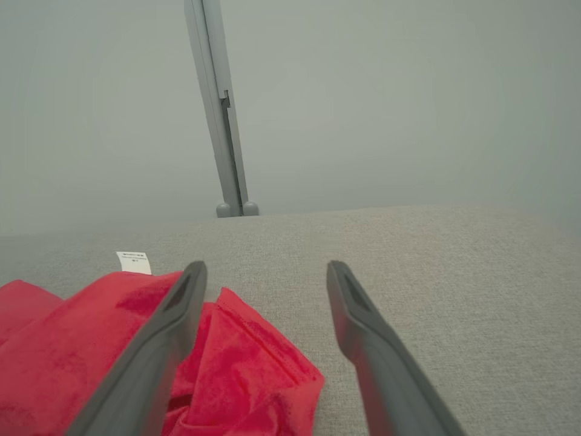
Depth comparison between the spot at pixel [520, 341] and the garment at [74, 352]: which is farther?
The spot at pixel [520, 341] is farther.
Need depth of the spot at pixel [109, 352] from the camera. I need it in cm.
About 16.3 cm from the camera.
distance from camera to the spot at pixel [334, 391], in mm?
201 mm or so.
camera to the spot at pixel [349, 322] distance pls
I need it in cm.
I'd estimate 8.1 cm.
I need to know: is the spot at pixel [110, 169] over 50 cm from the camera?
yes
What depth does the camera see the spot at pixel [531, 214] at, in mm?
Estimated at 423 mm.
